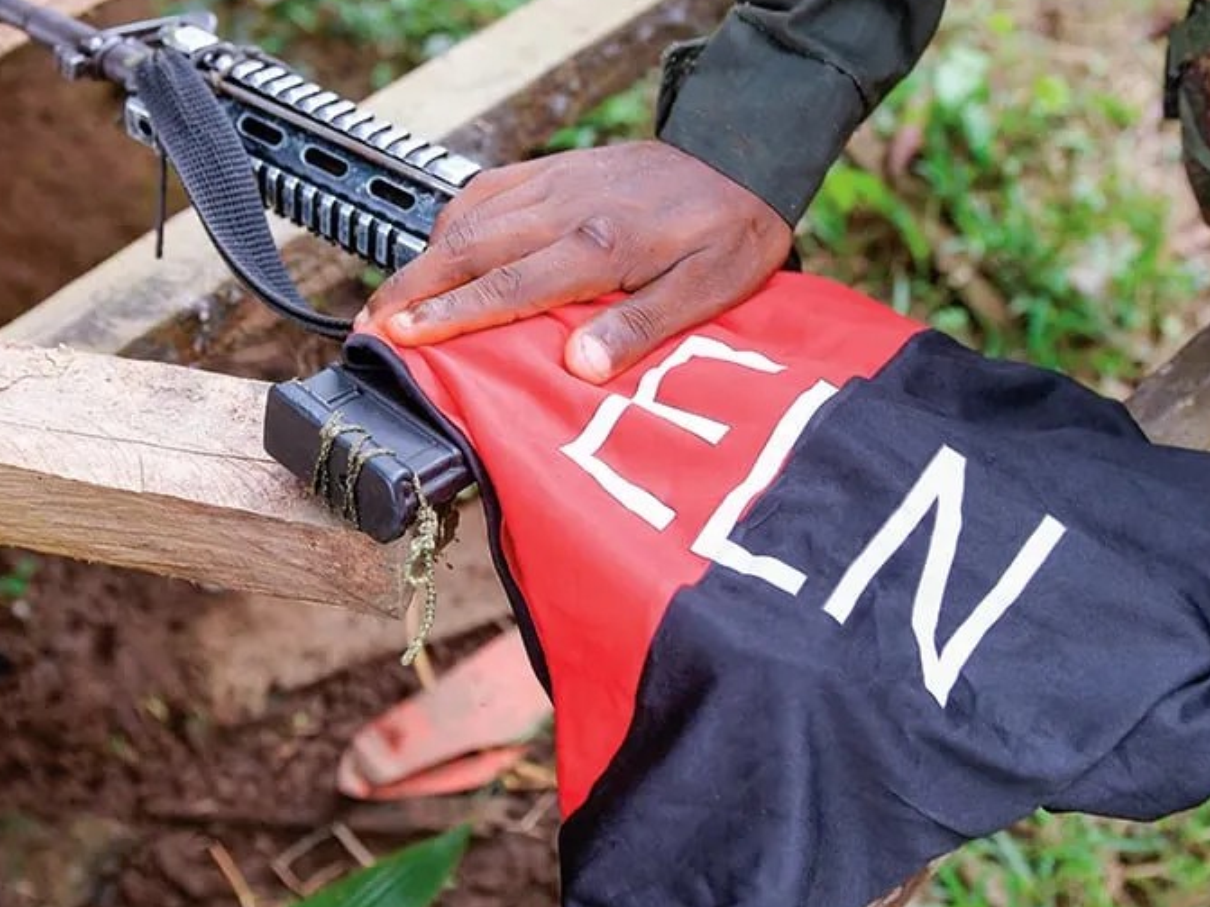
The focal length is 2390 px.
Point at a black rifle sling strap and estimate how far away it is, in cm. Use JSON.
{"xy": [220, 183], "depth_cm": 107.9}
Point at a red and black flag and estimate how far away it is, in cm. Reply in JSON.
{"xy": [844, 597], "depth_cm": 91.9}
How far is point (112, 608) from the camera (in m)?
1.488
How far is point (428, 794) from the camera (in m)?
1.446
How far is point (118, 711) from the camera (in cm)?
144.3
